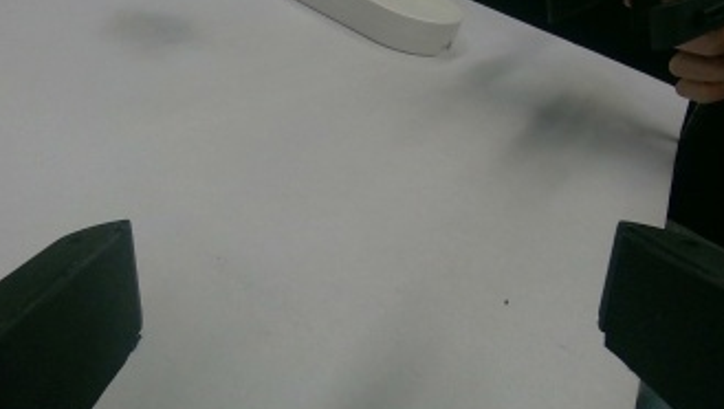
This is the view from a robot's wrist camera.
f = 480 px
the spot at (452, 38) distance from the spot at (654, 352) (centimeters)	38.2
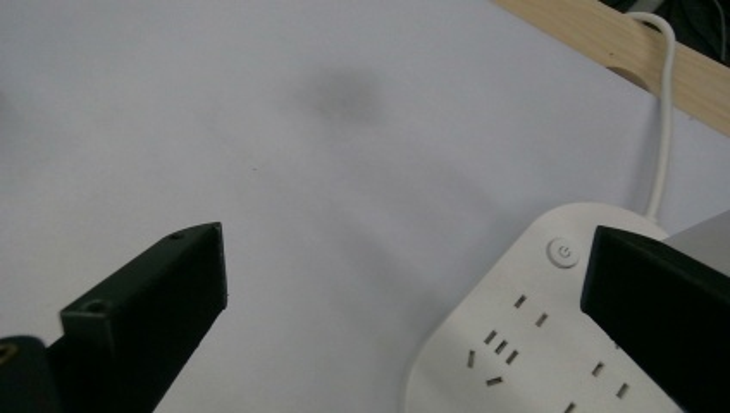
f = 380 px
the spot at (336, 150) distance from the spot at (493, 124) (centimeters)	11.3
